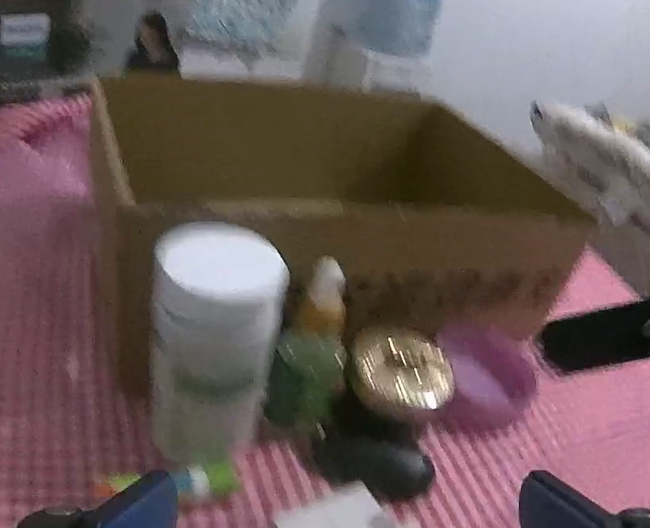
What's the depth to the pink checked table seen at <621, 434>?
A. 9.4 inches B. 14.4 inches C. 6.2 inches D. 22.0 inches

B.

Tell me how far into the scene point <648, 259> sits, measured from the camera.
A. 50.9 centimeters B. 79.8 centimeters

B.

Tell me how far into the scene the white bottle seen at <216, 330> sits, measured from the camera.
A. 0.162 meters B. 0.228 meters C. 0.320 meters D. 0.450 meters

B.

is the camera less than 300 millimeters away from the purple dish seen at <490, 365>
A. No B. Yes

A.

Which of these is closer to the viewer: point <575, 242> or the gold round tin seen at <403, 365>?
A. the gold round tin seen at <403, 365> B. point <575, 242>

A.

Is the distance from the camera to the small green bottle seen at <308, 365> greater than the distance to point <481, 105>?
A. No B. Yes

A.

